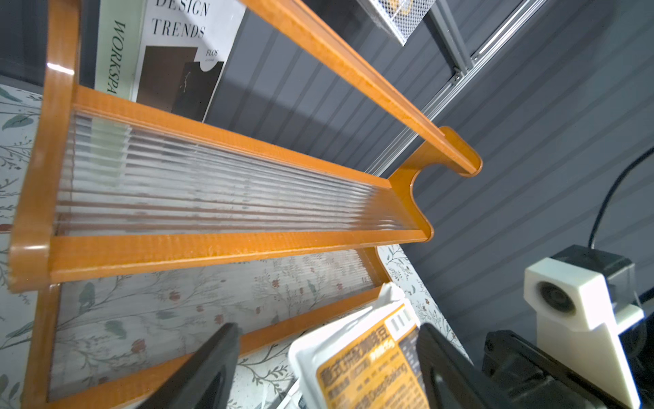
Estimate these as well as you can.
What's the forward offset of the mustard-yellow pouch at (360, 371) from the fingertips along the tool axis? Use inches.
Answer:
0.4 inches
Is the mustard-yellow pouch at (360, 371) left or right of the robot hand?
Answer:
right
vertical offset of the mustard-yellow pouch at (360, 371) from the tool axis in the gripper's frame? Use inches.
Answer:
down 1.7 inches
